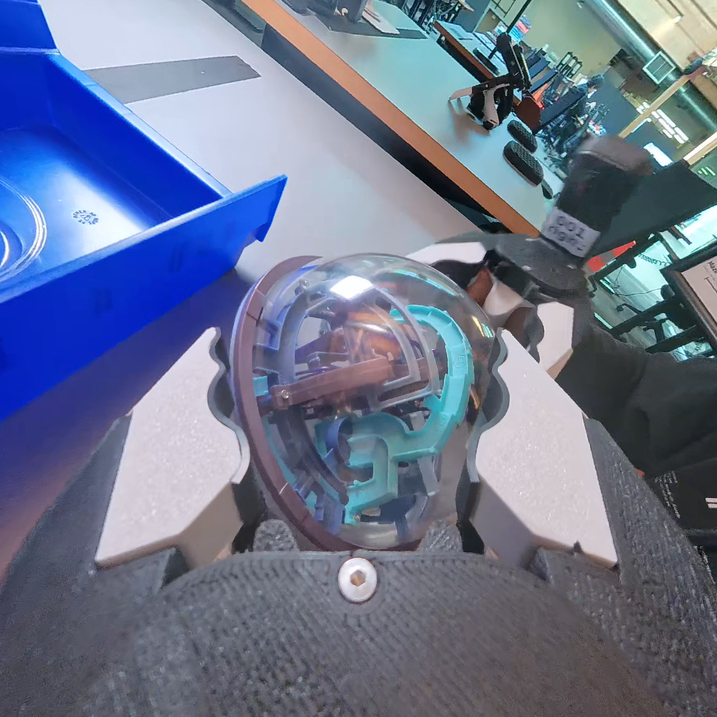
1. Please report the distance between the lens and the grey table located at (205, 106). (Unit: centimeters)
39.9 centimeters
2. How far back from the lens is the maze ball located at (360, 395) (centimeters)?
12.2 centimeters
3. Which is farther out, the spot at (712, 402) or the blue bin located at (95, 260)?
the spot at (712, 402)
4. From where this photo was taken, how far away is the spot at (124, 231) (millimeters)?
255 millimeters
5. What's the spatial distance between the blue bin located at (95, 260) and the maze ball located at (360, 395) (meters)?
0.118 meters
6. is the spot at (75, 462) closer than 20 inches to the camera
yes
